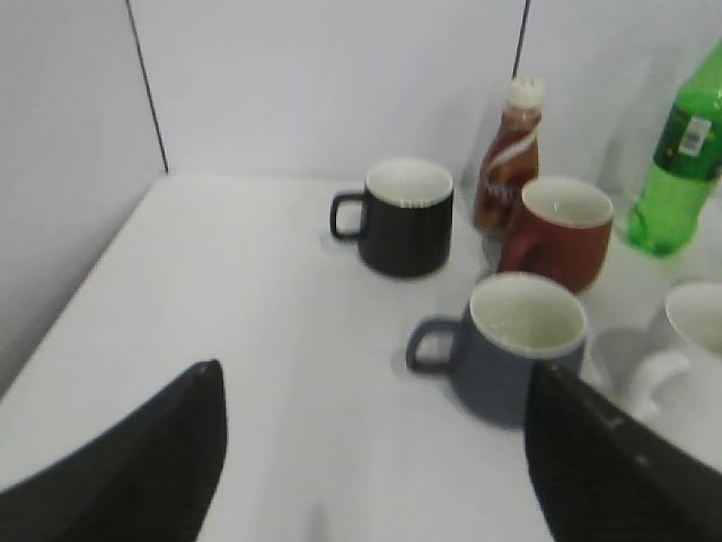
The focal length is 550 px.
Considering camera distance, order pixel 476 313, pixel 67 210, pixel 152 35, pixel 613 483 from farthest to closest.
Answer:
1. pixel 152 35
2. pixel 67 210
3. pixel 476 313
4. pixel 613 483

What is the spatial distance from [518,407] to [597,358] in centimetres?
11.6

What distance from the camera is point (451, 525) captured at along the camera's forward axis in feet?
1.11

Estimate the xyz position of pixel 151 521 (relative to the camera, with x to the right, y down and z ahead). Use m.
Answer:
(-0.032, 0.041, 0.084)

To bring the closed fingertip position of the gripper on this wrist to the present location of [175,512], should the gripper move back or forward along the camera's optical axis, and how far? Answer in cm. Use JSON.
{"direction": "back", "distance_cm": 2.7}

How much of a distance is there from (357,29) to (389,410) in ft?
1.24

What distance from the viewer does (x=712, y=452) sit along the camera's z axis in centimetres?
38.0

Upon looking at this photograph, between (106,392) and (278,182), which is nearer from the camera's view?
(106,392)

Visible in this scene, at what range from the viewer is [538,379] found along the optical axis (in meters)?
0.11

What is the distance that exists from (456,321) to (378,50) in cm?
32.3

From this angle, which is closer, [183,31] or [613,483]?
[613,483]

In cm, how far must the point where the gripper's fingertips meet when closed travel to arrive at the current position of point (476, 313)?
28.5

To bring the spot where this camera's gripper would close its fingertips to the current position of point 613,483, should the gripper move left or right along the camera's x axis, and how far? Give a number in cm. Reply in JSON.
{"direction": "right", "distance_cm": 3.5}

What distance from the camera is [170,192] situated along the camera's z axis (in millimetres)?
634

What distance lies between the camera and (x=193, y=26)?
0.57 metres

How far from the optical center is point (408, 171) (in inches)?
21.12

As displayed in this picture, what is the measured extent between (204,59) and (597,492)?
594 millimetres

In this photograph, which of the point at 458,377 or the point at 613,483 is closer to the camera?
the point at 613,483

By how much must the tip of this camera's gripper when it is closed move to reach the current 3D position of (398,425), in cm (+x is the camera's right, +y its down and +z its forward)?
(2.4, 9.1, 27.4)

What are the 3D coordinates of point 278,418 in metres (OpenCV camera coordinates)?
(-0.059, 0.118, 0.397)

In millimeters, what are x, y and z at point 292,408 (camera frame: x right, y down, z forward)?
(-50, 113, 404)

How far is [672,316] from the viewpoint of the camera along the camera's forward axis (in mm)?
391

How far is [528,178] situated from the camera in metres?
0.54

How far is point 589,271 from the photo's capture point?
1.616 ft

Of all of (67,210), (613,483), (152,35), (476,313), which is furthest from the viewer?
(152,35)

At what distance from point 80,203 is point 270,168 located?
0.21 metres

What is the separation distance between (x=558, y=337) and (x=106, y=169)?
1.489ft
